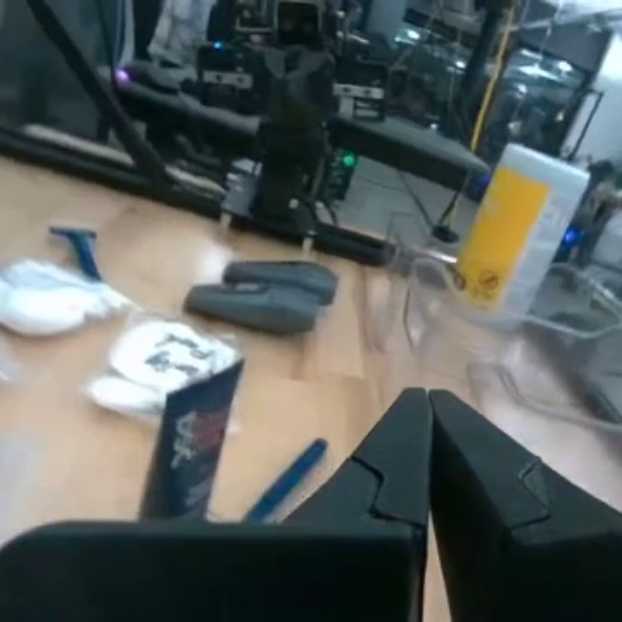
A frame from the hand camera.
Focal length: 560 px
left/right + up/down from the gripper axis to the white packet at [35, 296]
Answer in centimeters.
left: 24.9 / down: 6.6
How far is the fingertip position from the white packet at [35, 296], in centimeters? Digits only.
36.9
